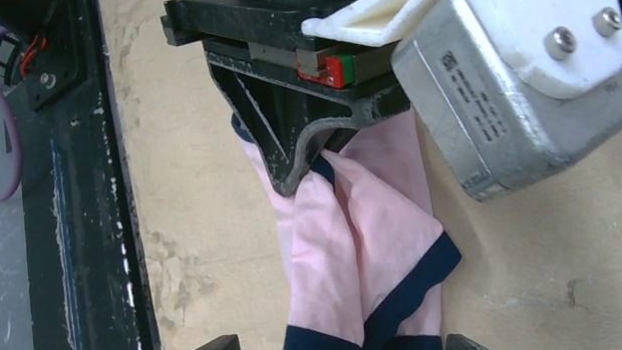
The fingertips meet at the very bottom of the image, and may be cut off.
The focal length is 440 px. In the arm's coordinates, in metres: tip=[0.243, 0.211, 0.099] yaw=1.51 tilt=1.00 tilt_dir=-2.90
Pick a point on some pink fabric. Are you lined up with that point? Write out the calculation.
Pink fabric: at (368, 250)
Spot straight below the gripper: (400, 337)
Offset right in the image ≈ -0.007 m
Offset up in the image ≈ 0.040 m
Image right, in the arm's axes = (cos(yaw), sin(yaw)) = (cos(1.51), sin(1.51)) = (0.061, 0.998)
Image up, in the arm's axes = (-sin(yaw), cos(yaw)) = (-0.998, 0.061)
Move = offset right × image right + offset up × image up = -0.007 × (0.061, 0.998) + 0.040 × (-0.998, 0.061) = (-0.040, -0.005) m
Goal = tip + move = (0.243, 0.211) + (-0.040, -0.005) = (0.203, 0.206) m
Length of the move = √((-0.040)² + (-0.005)²) = 0.040 m
Lined up (within 0.02 m)? 0.040 ≥ 0.02, so no
